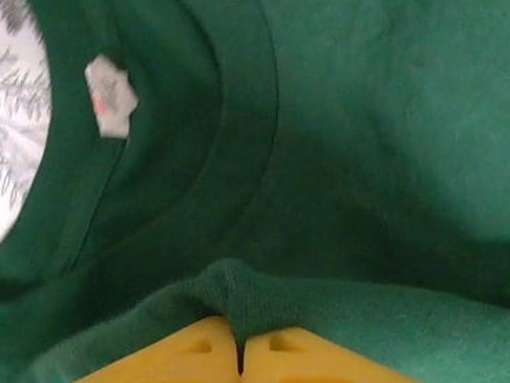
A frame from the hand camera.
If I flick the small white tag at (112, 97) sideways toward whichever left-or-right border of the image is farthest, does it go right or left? right
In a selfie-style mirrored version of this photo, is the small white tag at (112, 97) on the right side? yes
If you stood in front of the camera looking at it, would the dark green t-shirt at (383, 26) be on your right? no
